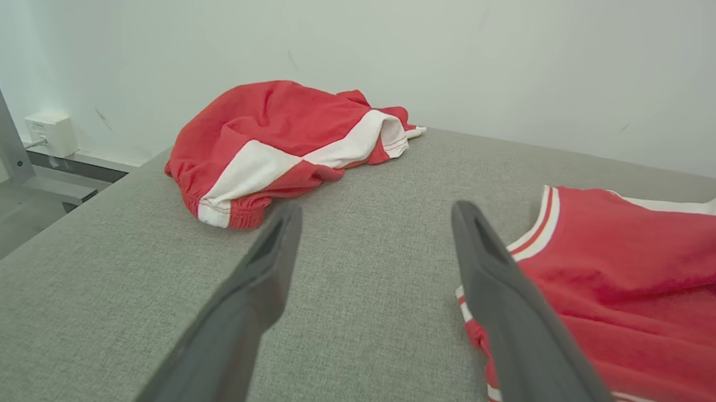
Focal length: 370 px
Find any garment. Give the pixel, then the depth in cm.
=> x=688, y=309, 22.5 centimetres
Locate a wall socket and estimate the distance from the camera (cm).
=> x=52, y=128, 80.8 centimetres
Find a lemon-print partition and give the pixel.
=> Lemon-print partition not found
